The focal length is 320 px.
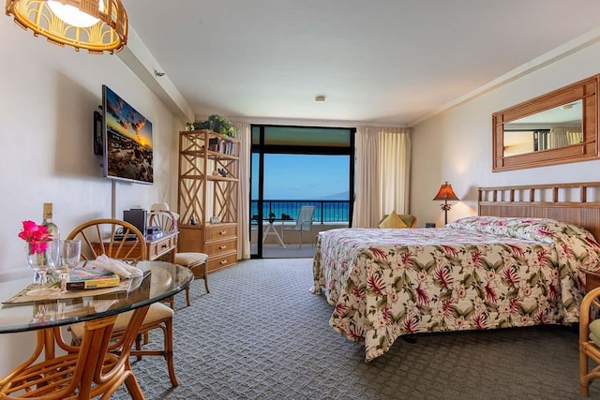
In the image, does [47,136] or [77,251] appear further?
[47,136]

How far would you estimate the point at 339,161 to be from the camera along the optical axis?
1161 centimetres

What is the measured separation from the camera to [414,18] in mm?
2504

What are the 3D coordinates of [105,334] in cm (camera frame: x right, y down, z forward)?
(-66, 46, 108)

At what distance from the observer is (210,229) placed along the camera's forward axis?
4.50 m

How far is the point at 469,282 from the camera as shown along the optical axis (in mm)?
2340

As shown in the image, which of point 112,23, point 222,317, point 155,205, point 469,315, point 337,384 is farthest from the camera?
point 155,205

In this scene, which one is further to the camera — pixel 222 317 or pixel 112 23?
pixel 222 317

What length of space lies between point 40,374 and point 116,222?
95 centimetres

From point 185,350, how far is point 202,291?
56.9 inches

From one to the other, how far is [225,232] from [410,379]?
3504mm

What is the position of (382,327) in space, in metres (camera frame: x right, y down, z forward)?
(0.55, 0.84, 2.12)

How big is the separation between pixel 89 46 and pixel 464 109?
455 cm

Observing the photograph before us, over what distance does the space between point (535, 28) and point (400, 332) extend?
104 inches

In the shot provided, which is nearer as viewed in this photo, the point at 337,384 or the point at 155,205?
the point at 337,384

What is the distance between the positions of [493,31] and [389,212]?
3.62 metres

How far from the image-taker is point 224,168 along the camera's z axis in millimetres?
5215

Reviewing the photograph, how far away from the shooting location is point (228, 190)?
5383mm

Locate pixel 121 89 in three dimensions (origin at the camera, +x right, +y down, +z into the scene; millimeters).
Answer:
(-1703, -1055, 3049)

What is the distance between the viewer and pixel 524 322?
2434 millimetres

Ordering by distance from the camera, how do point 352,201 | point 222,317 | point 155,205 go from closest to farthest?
point 222,317
point 155,205
point 352,201

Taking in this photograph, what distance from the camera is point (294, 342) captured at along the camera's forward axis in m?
2.42

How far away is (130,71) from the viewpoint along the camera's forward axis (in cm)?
324
